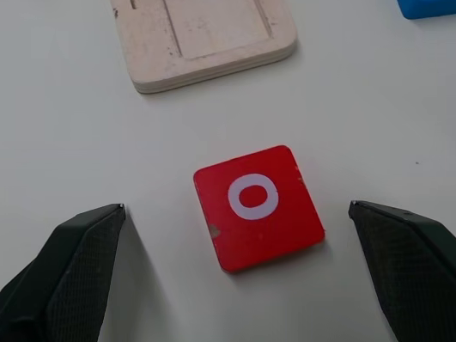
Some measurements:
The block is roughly 3.0 cm across.
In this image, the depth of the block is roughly 9.4 cm.
